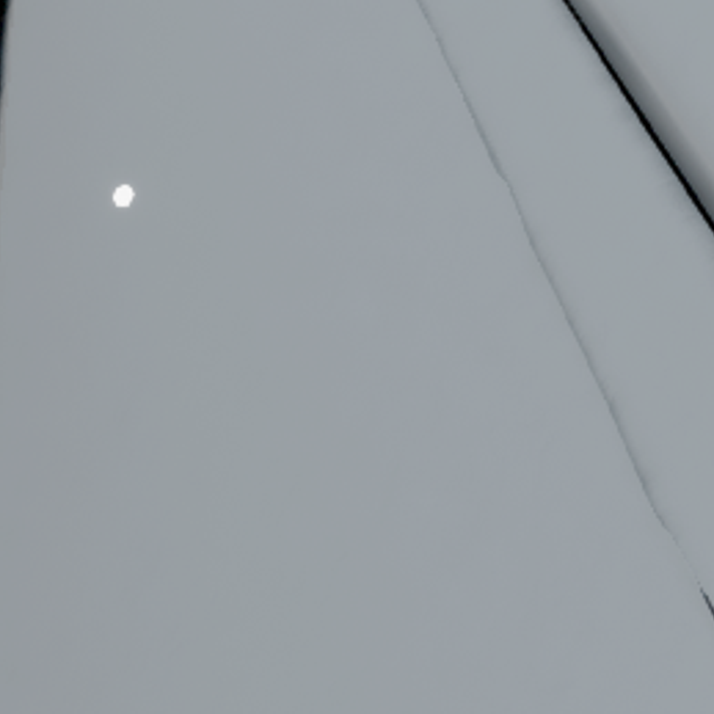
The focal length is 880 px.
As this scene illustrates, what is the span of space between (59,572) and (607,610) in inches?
77.7

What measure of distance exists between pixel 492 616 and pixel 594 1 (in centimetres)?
172

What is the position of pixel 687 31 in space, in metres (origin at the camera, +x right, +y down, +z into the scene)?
(0.89, -0.88, 2.29)

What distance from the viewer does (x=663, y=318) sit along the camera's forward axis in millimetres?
1914

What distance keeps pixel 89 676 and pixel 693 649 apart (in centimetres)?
186

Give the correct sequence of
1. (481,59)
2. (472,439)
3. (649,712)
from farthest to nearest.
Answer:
(481,59) > (472,439) > (649,712)

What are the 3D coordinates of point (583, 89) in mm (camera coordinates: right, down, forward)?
(579, -689, 2196)

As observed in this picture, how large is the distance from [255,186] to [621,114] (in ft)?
4.47

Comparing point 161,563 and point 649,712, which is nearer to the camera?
point 649,712

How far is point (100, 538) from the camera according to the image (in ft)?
9.95

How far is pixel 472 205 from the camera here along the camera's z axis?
237 centimetres

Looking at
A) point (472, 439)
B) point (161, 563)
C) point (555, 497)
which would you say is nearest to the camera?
point (555, 497)

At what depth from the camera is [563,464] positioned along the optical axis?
2015mm

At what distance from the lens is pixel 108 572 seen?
2.95 m

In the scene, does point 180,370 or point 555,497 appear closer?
point 555,497

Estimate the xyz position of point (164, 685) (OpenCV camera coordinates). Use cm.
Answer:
(-54, 89, 266)

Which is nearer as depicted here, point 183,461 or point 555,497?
point 555,497

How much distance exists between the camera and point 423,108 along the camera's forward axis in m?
2.61

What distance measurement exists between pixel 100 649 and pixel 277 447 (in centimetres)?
87

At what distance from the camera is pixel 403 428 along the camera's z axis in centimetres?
233

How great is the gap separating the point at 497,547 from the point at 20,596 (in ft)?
6.34

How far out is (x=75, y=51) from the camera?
442cm

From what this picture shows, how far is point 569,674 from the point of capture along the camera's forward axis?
6.25 feet
